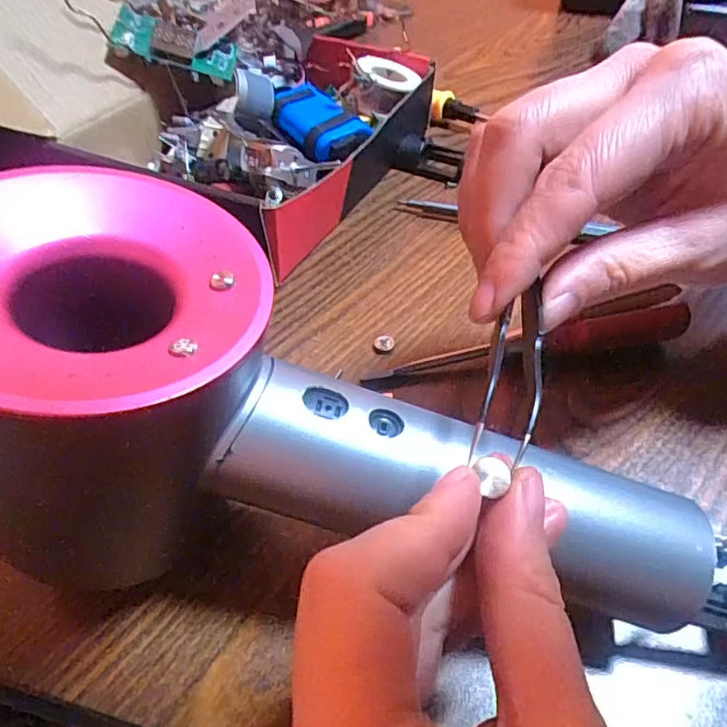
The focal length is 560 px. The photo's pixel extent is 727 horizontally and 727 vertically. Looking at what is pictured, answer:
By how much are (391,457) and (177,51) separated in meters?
0.279

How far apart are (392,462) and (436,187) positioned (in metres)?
0.244

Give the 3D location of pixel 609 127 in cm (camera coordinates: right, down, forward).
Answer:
(6.1, -5.8, 13.9)

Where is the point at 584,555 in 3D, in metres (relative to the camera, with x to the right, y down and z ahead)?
(0.058, 0.050, 0.148)

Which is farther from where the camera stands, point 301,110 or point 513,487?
point 301,110

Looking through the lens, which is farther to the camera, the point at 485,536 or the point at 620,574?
the point at 620,574

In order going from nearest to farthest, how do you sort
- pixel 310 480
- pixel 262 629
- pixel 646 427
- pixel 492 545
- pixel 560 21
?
1. pixel 492 545
2. pixel 310 480
3. pixel 262 629
4. pixel 646 427
5. pixel 560 21

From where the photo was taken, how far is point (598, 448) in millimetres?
217

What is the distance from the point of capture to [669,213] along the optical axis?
154 mm

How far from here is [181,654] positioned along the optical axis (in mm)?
165

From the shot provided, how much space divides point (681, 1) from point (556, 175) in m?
0.406

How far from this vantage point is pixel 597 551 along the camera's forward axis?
0.149 m

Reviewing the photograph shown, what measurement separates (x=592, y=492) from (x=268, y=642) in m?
0.104

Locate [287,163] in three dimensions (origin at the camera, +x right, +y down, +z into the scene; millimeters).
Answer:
(-41, -108, 303)

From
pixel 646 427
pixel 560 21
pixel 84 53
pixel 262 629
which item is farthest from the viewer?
pixel 560 21

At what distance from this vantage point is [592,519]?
5.94 inches

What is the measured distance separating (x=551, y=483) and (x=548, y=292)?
0.170ft

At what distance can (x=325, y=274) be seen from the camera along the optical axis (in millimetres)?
288

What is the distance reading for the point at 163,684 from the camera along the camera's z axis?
0.160m

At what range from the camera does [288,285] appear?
279mm

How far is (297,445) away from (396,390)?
0.098 m

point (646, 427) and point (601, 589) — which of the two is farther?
point (646, 427)

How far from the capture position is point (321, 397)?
0.144m
